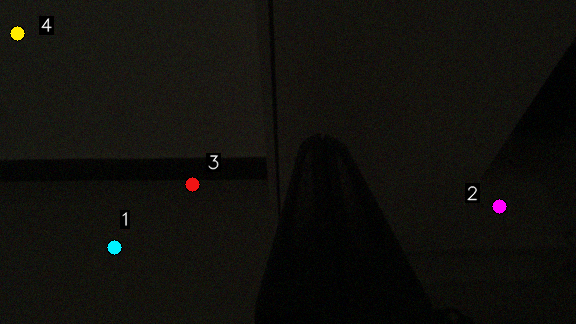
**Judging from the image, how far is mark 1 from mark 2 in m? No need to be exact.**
~0.81 m

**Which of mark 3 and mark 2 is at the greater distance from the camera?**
Mark 3

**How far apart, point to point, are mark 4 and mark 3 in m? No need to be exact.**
~0.45 m

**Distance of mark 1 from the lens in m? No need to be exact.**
~0.74 m

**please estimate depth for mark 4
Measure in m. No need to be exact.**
~0.58 m

